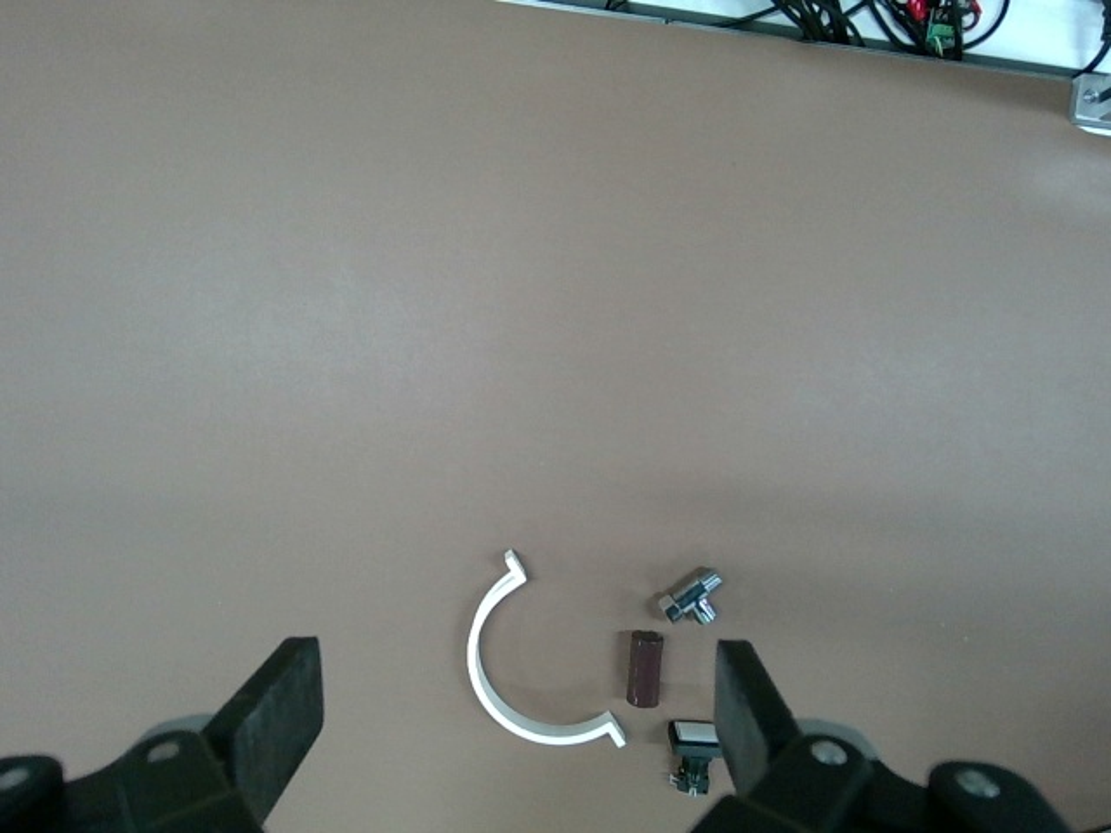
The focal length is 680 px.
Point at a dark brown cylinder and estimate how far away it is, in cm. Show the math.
Position in the image: (646, 646)
Endpoints: (642, 707), (648, 633)
Apparent size = √((648 − 642)² + (707 − 633)²) = 74 px
True size ≈ 6.7 cm
Distance = focal length × true size / apparent size = 680 × 6.7 / 74 = 61.6 cm
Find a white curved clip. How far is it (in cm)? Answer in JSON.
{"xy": [542, 733], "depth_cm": 60.2}
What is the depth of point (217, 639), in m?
0.608
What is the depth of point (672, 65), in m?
0.602
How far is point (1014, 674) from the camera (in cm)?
62.7
